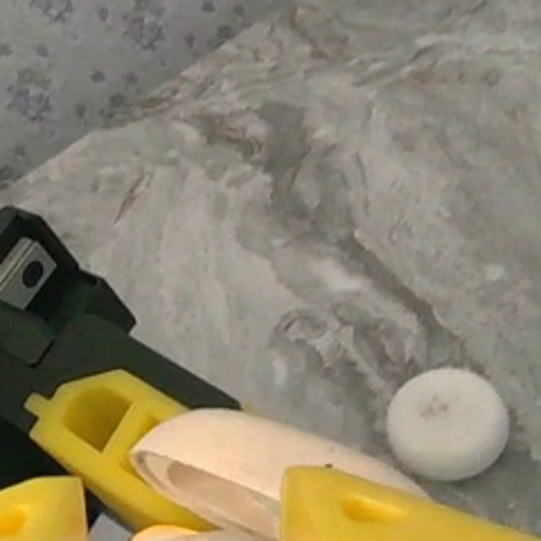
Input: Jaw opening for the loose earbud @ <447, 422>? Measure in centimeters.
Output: 4.9
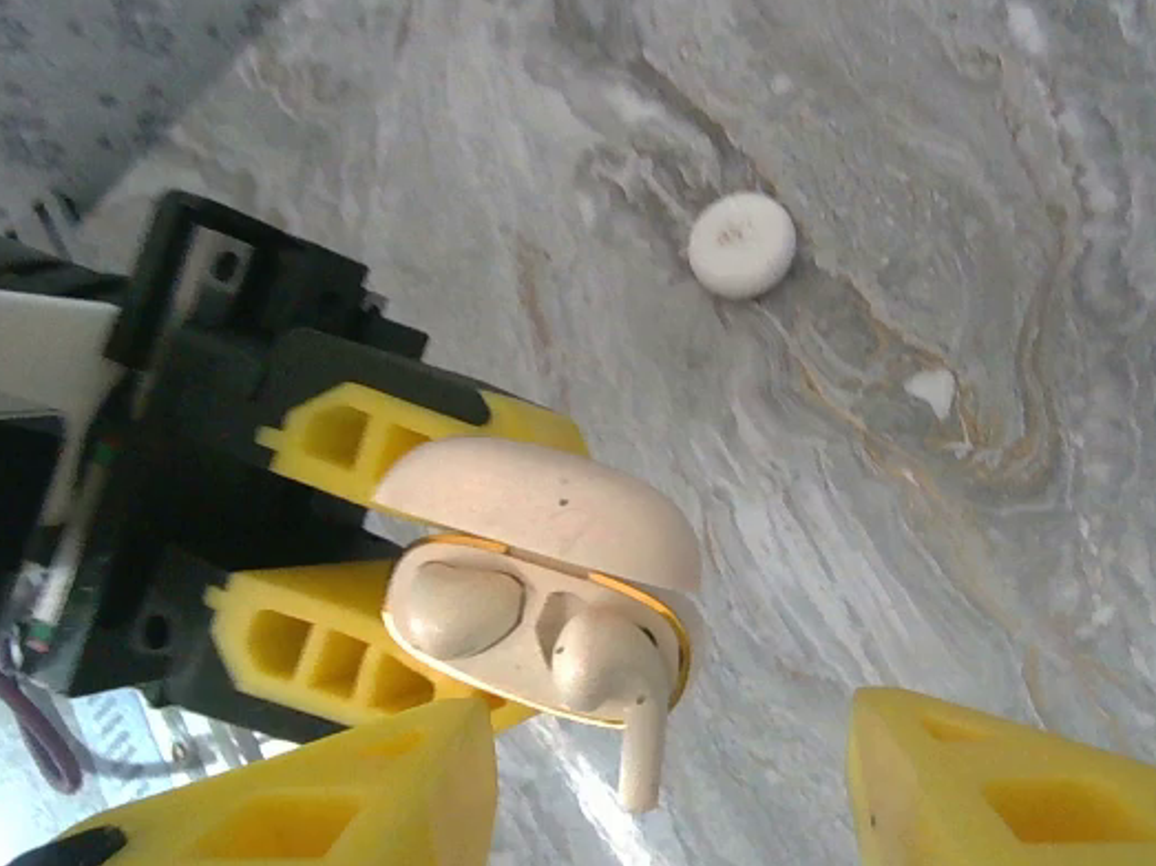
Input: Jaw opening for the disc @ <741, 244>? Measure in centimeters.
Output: 4.9
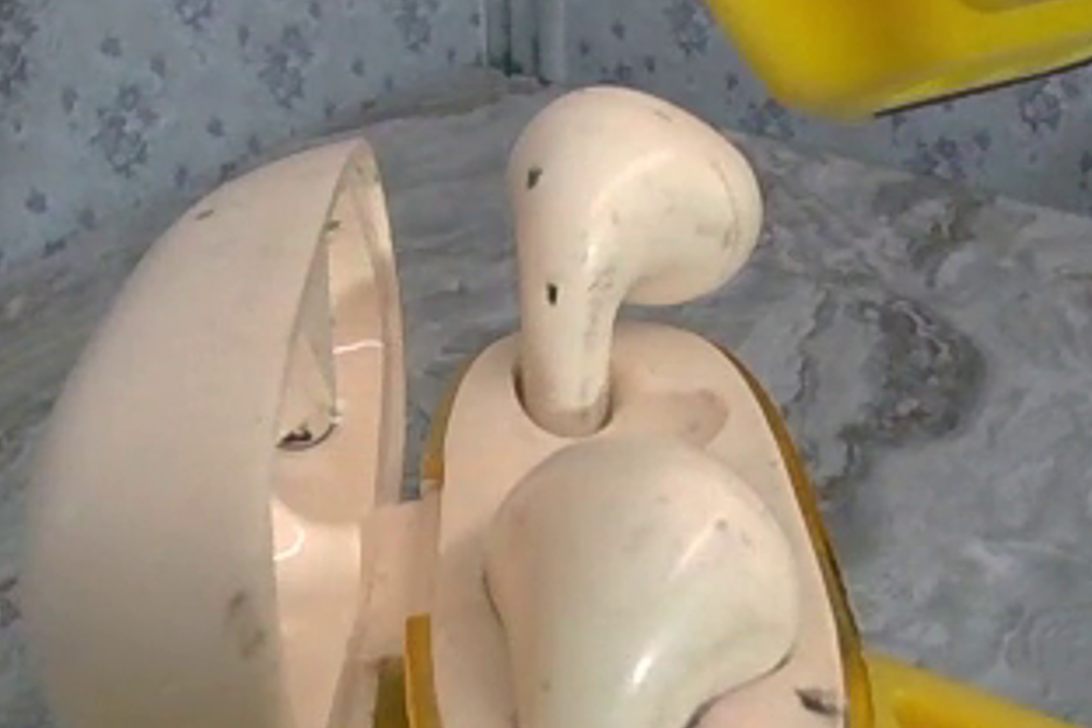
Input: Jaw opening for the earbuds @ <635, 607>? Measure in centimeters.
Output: 1.6
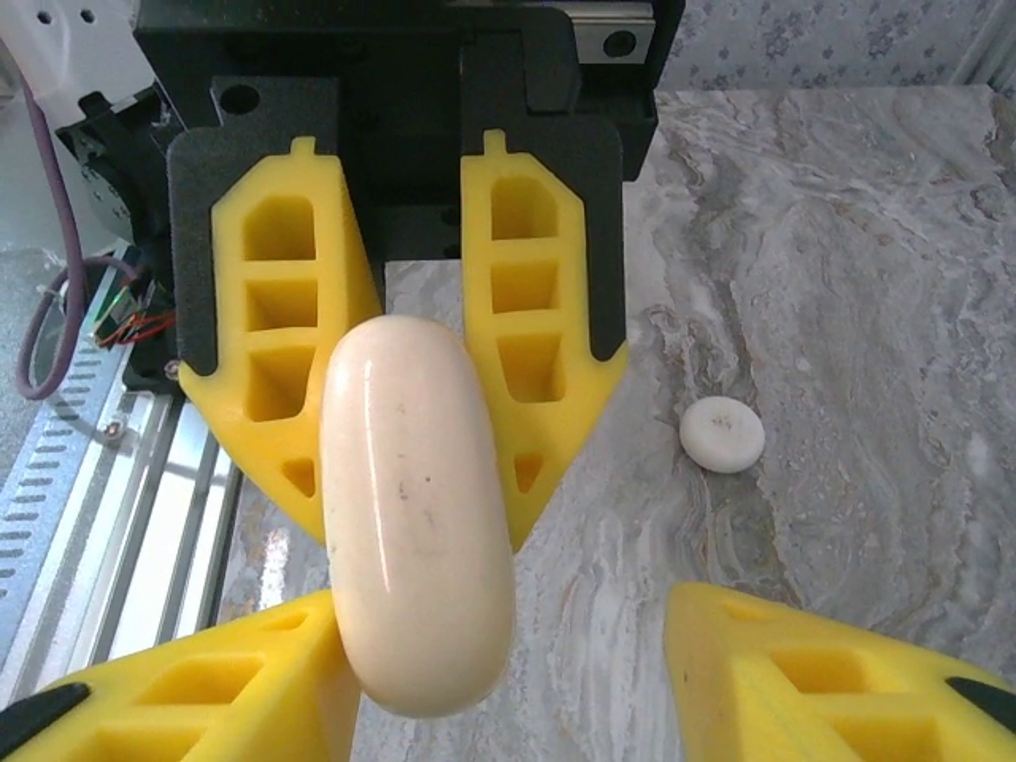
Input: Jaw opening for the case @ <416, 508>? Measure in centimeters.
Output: 2.2
